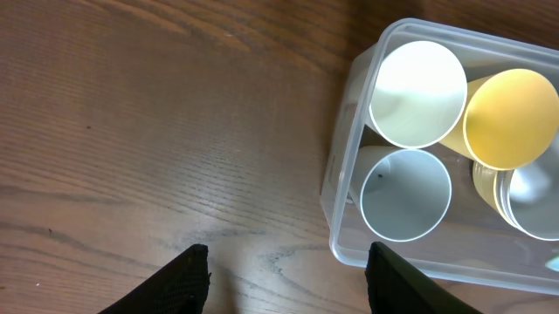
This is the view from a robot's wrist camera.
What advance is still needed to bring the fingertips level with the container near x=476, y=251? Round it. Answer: 0.19 m
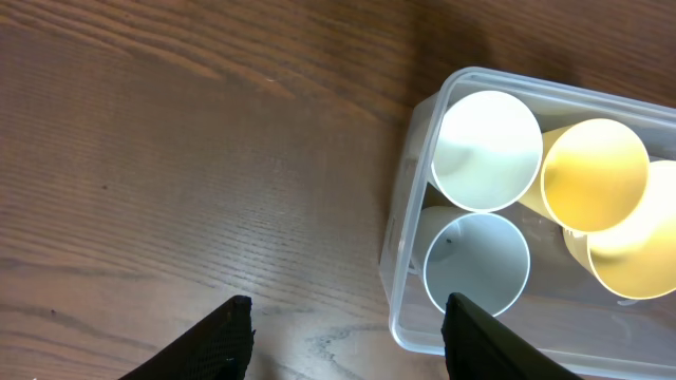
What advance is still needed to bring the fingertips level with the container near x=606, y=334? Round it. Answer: 0.18 m
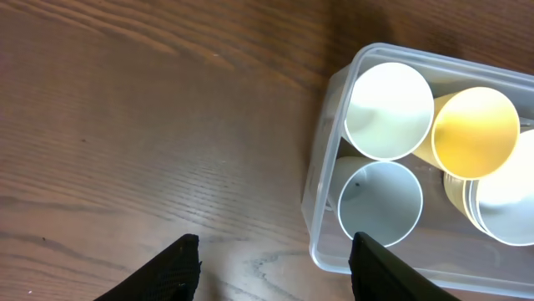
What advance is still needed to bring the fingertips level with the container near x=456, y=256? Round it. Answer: 0.18 m
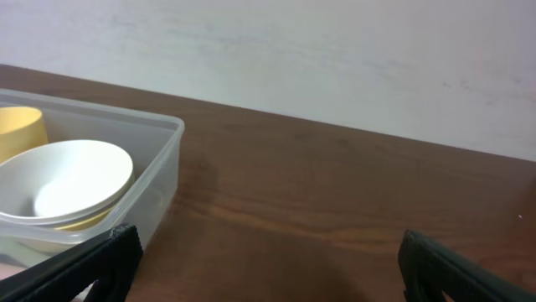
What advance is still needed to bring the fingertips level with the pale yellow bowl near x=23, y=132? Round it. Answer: 0.18 m
